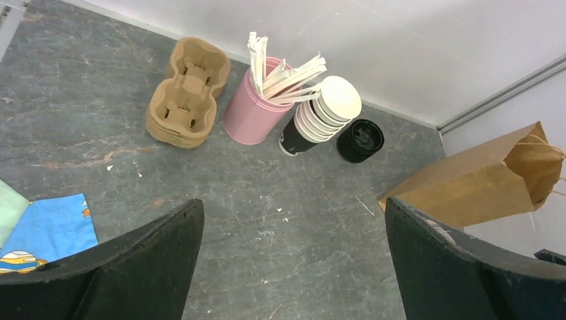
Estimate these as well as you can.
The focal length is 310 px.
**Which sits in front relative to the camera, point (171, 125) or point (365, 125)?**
Point (171, 125)

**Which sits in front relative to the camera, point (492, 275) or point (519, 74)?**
Point (492, 275)

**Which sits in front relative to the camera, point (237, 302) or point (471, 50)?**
Point (237, 302)

